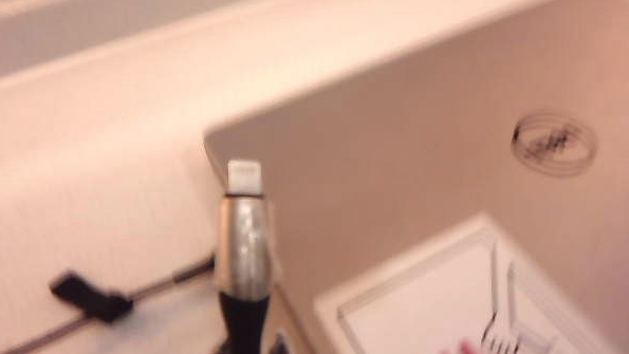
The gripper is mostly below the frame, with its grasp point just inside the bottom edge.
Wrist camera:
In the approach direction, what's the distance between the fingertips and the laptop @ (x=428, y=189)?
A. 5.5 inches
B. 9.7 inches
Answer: A
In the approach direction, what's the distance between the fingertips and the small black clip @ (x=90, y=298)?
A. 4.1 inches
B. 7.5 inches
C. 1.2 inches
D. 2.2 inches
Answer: A
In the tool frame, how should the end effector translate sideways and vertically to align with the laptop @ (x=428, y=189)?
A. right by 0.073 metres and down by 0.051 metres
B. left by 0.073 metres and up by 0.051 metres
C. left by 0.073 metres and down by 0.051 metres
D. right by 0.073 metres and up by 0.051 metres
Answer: A
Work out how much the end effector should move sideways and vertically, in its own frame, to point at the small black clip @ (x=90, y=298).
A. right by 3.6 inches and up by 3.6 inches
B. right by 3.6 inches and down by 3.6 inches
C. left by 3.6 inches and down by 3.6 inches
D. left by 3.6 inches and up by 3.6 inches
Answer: C
